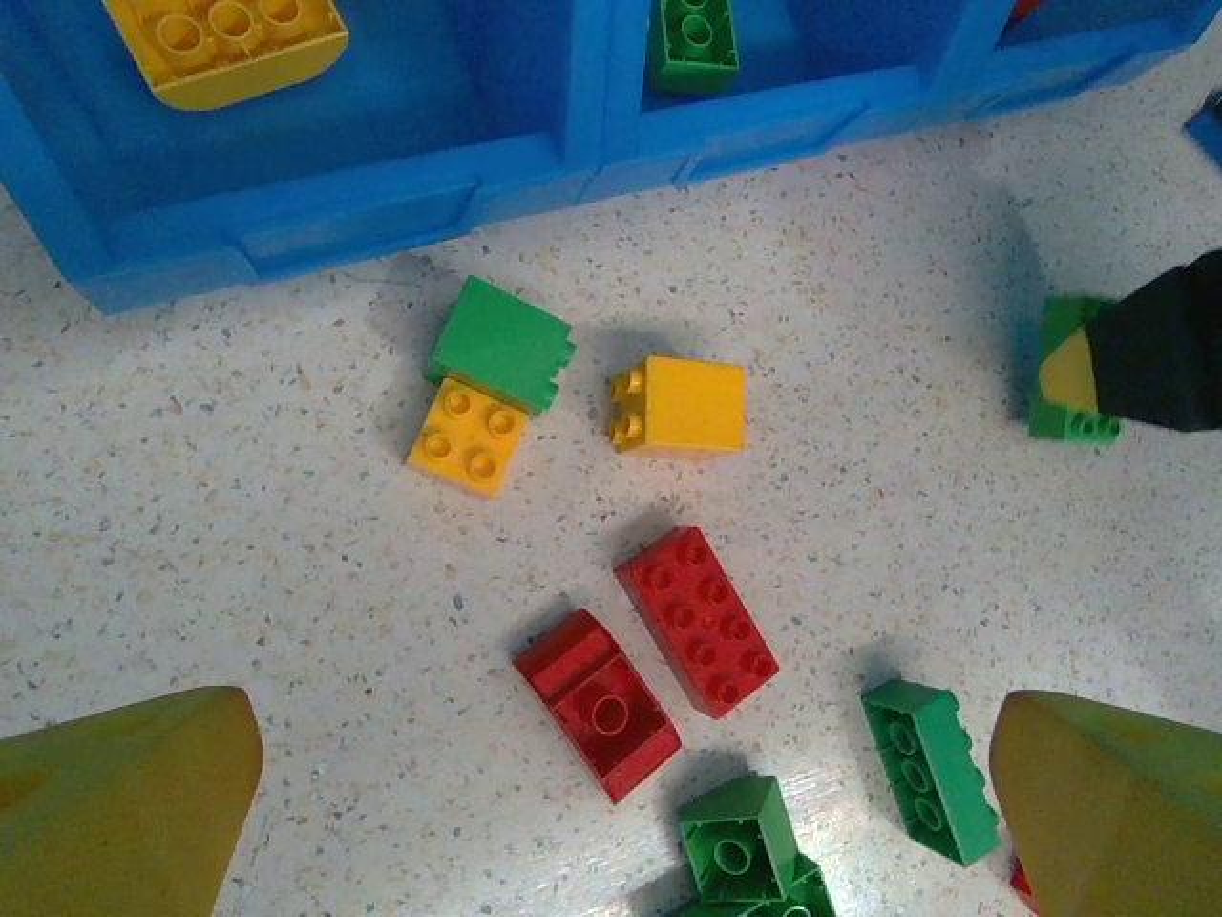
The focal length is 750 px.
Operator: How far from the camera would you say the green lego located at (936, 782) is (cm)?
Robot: 27.8 centimeters
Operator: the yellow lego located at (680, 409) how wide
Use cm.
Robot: 3.4 centimeters
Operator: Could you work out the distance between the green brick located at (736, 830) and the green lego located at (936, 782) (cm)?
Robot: 8.0 centimeters
